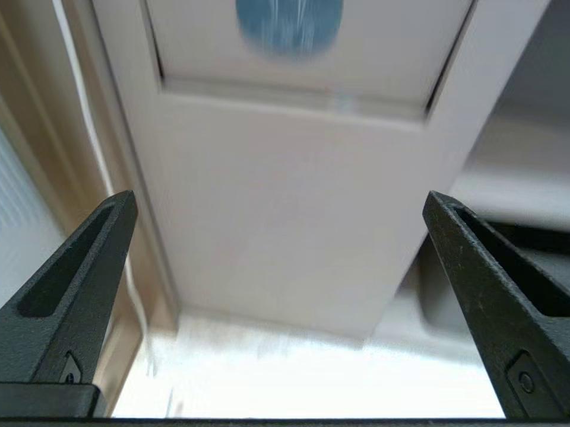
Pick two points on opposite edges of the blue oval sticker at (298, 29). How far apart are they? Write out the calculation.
True size ≈ 9.4 cm
Edges: (240, 29), (338, 29)
Size in the image = 338 − 240 = 98 px
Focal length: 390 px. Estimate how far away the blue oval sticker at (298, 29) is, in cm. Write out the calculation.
Distance = focal length × true size ÷ size in the image = 390 × 9.4 ÷ 98 = 37.4 cm
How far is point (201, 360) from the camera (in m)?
0.81
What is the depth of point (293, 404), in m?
0.75
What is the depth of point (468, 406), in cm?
73.0
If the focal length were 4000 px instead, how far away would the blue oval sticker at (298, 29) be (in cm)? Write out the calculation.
Distance = focal length × true size ÷ size in the image = 4000 × 9.4 ÷ 98 = 383.7 cm
